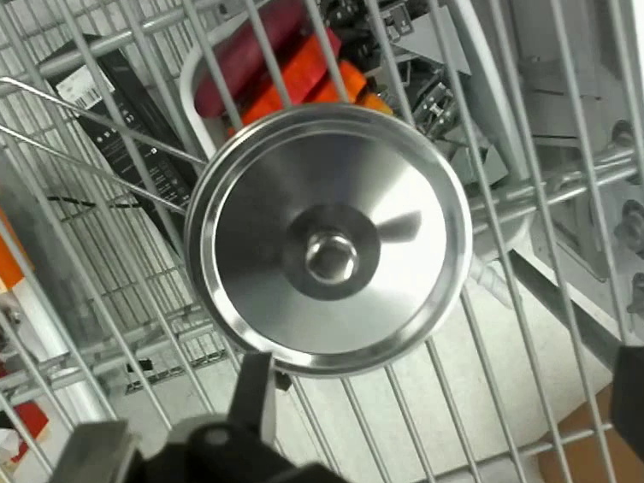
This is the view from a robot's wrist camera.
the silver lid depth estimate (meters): 0.23
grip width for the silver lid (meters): 0.10
